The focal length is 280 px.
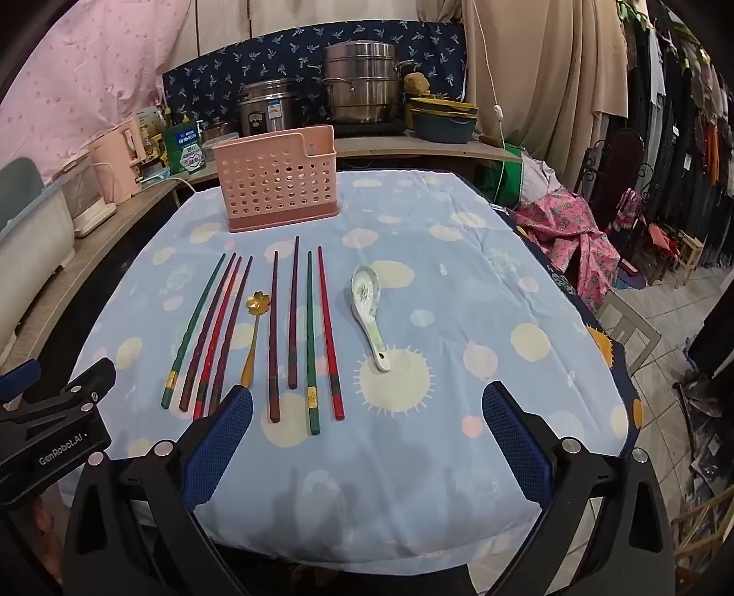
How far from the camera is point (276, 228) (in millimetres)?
420

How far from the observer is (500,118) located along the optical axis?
0.755 meters

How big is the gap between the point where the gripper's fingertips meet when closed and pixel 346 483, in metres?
0.097

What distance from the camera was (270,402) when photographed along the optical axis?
0.212 meters

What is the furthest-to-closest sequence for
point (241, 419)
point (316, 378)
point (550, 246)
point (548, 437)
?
1. point (550, 246)
2. point (316, 378)
3. point (241, 419)
4. point (548, 437)

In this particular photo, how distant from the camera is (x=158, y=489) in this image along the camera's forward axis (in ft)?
0.153

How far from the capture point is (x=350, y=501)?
162mm

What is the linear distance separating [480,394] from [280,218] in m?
0.377

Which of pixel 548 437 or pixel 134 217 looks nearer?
pixel 548 437

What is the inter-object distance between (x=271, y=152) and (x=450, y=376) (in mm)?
368

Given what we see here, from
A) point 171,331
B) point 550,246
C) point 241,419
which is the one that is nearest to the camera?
point 241,419

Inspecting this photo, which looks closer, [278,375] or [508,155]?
[278,375]

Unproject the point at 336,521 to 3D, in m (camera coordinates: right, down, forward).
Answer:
(-0.022, 0.144, 0.151)

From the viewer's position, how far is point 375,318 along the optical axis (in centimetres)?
28.2

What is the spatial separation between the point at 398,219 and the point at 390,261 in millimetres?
112

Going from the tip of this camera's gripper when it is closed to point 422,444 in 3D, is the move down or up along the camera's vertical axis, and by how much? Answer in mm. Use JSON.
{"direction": "down", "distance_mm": 65}

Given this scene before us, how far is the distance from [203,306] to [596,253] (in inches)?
41.05

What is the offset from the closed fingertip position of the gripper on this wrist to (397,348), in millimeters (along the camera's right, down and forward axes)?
(24, 0, 125)

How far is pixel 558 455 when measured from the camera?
0.062 m

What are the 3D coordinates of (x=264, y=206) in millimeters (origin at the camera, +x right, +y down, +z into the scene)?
(-161, -157, 402)

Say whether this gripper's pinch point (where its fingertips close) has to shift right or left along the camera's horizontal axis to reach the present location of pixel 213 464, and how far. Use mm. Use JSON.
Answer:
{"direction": "left", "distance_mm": 52}

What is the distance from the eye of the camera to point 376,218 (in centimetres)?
42.5

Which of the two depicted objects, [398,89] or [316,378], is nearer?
[316,378]

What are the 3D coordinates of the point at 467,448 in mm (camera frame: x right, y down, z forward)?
(75, 106, 187)

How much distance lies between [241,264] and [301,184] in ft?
0.503

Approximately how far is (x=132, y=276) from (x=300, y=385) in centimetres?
37.4

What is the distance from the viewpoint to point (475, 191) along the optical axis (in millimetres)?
546
